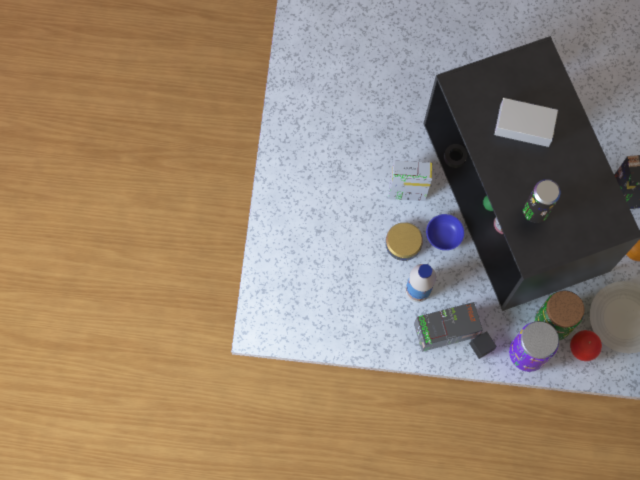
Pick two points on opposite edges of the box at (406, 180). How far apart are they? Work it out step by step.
Physical span ≈ 8.9 cm
Opposite edges: (390, 179), (430, 182)
Apparent span = √((430 - 390)² + (182 - 179)²) = 40 px
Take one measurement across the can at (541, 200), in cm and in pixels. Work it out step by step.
Physical span ≈ 5.0 cm
Opposite edges: (530, 194), (552, 206)
Apparent span = √((552 - 530)² + (206 - 194)²) = 25 px
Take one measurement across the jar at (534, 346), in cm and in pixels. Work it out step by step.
Physical span ≈ 8.5 cm
Opposite edges: (520, 332), (548, 360)
Apparent span = √((548 - 520)² + (360 - 332)²) = 40 px
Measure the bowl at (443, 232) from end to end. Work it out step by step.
Physical span ≈ 8.5 cm
Opposite edges: (426, 232), (463, 232)
Apparent span = 463 - 426 = 37 px
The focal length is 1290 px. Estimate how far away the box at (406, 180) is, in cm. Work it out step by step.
Depth = focal length · physical span / apparent span = 1290 · 8.9 / 40 = 287.0 cm
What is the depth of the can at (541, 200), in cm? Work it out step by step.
Depth = focal length · physical span / apparent span = 1290 · 5.0 / 25 = 258.0 cm
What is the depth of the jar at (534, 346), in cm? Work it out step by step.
Depth = focal length · physical span / apparent span = 1290 · 8.5 / 40 = 274.1 cm
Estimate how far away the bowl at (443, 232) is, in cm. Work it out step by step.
Depth = focal length · physical span / apparent span = 1290 · 8.5 / 37 = 296.4 cm
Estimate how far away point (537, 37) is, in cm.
313.9
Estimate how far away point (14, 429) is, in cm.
359.8
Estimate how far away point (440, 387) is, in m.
3.655
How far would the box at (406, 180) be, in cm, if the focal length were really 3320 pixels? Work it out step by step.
Depth = focal length · physical span / apparent span = 3320 · 8.9 / 40 = 738.7 cm
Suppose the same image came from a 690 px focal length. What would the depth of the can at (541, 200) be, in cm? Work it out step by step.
Depth = focal length · physical span / apparent span = 690 · 5.0 / 25 = 138.0 cm
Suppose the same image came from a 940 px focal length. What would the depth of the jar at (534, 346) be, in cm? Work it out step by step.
Depth = focal length · physical span / apparent span = 940 · 8.5 / 40 = 199.8 cm
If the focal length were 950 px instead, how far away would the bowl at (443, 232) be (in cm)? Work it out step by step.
Depth = focal length · physical span / apparent span = 950 · 8.5 / 37 = 218.2 cm
